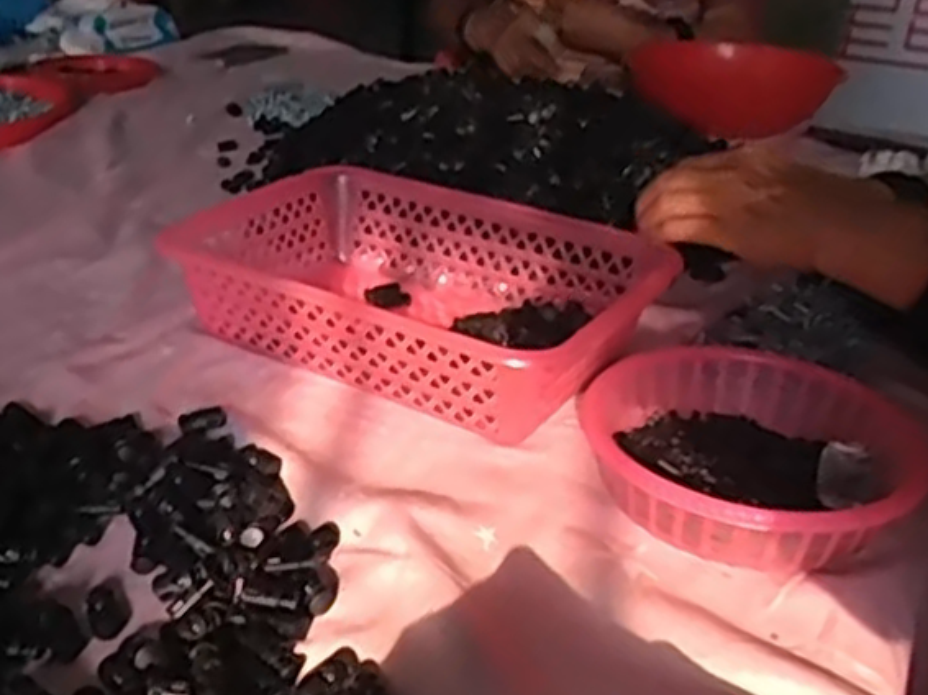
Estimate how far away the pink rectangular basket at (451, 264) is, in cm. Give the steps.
Edge pixels: (158, 237), (617, 354)
Physical span ≈ 32.6 cm
Span in the image = √((617 - 158)² + (354 - 237)²) = 474 px
Focal length ≈ 1030 px
Distance from the camera = focal length · physical span / span in the image = 1030 · 32.6 / 474 = 70.8 cm
